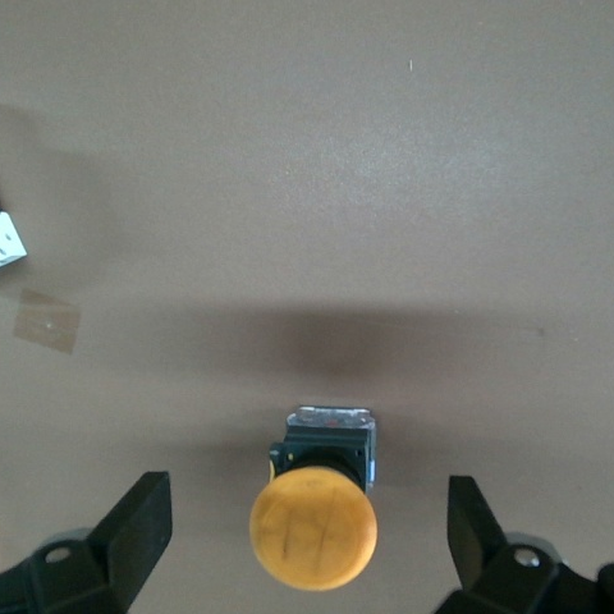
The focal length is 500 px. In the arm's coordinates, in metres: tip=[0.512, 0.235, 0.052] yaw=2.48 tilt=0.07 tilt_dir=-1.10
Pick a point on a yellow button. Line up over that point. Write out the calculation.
Yellow button: at (315, 526)
Where the gripper would land: (314, 489)
Gap right in the image ≈ 0.002 m
Gap up in the image ≈ -0.003 m
Image right, in the arm's axes = (cos(yaw), sin(yaw)) = (cos(2.48), sin(2.48)) = (-0.789, 0.614)
Image up, in the arm's axes = (-sin(yaw), cos(yaw)) = (-0.614, -0.789)
Move = gap right × image right + gap up × image up = 0.002 × (-0.789, 0.614) + (-0.003) × (-0.614, -0.789) = (0.000, 0.004) m
Goal = tip + move = (0.512, 0.235) + (0.000, 0.004) = (0.512, 0.239) m
Distance to move = √(0.000² + 0.004²) = 0.004 m
Lined up before the move (within 0.02 m)? 0.004 < 0.02, so yes
